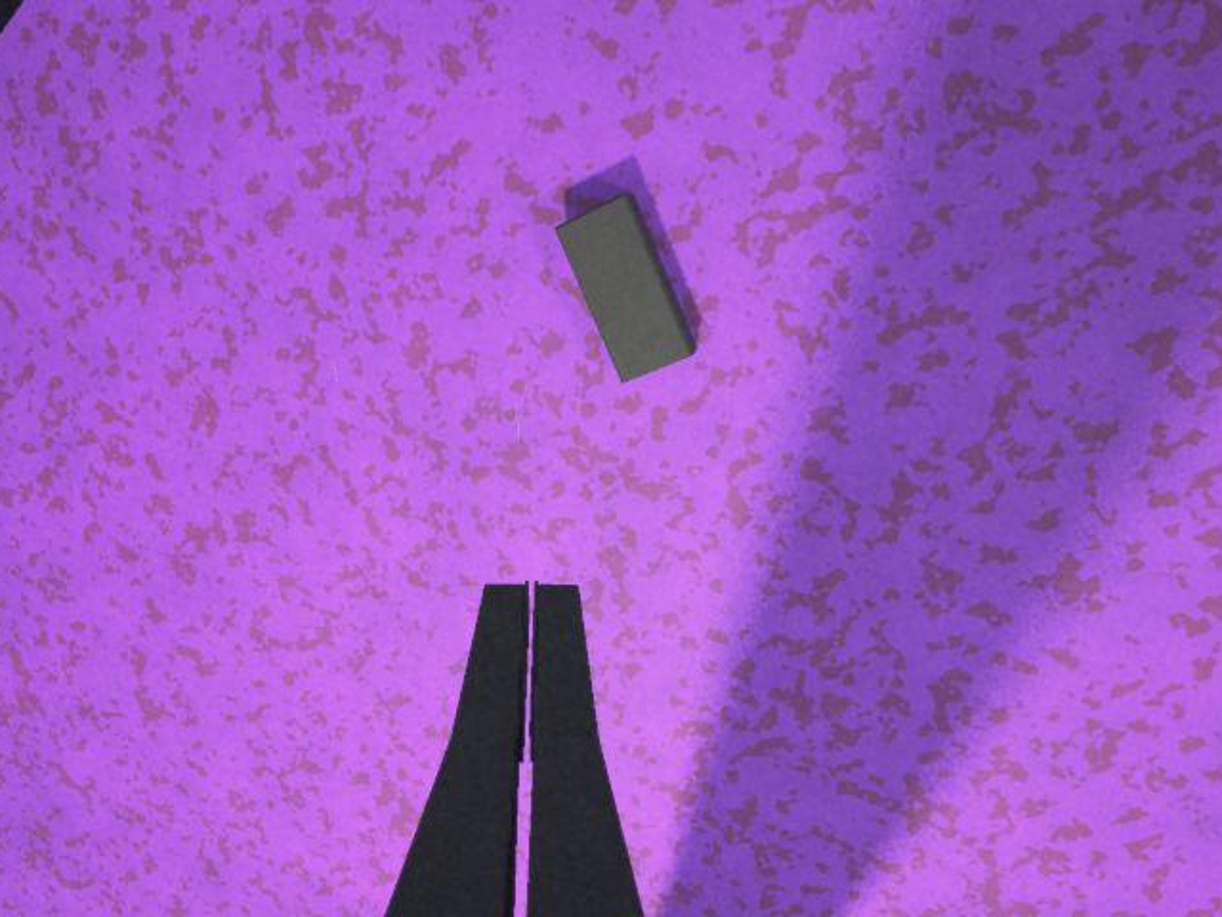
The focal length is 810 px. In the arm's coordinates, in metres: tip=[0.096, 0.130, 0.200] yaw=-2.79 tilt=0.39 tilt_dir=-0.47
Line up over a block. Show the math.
Block: at (627, 287)
Spot straight below the gripper: (701, 329)
Offset right in the image ≈ -0.032 m
Offset up in the image ≈ 0.020 m
Image right, in the arm's axes = (cos(yaw), sin(yaw)) = (cos(-2.79), sin(-2.79)) = (-0.939, -0.344)
Image up, in the arm's axes = (-sin(yaw), cos(yaw)) = (0.344, -0.939)
Move = offset right · image right + offset up · image up = -0.032 · (-0.939, -0.344) + 0.020 · (0.344, -0.939) = (0.037, -0.008) m
Target = tip + move = (0.096, 0.130) + (0.037, -0.008) = (0.133, 0.122) m
Distance to move = √(0.037² + (-0.008)²) = 0.038 m
Lined up before moving (within 0.02 m)? 0.038 ≥ 0.02, so no
